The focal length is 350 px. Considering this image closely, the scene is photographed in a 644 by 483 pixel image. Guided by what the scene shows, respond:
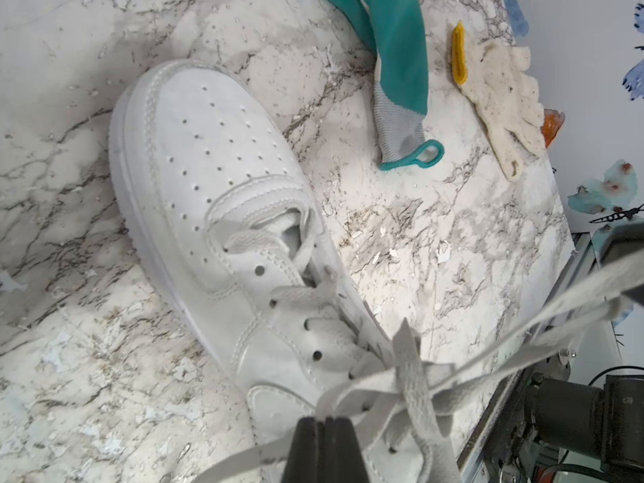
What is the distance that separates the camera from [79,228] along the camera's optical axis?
0.538ft

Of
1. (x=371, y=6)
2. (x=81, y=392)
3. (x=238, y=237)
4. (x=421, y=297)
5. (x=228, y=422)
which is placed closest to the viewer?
(x=238, y=237)

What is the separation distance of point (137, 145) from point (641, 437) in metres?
0.406

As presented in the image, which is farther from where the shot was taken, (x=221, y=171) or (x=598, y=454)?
(x=598, y=454)

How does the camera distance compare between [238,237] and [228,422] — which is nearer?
[238,237]

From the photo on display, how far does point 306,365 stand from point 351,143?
0.594 feet

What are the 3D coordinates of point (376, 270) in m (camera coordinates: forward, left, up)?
(0.278, -0.043, -0.021)

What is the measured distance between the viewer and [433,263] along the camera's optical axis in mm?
322

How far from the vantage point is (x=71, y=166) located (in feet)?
0.538

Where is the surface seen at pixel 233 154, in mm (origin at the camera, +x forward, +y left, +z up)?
(149, 38, 35)

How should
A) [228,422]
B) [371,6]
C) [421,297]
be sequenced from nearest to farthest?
[228,422] < [371,6] < [421,297]

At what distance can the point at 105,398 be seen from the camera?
166 mm

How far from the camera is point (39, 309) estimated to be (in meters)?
0.154

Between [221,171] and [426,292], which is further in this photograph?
[426,292]

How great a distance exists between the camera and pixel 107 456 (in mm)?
165

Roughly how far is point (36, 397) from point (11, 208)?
77 mm

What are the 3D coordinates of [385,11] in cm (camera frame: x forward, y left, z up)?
(25.3, -4.6, 15.7)

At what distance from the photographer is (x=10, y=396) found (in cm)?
14.6

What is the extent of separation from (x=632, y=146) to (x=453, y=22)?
0.320 m

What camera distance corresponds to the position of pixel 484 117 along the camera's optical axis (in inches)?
15.14

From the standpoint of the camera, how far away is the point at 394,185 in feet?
0.980

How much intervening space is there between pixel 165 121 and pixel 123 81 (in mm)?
65
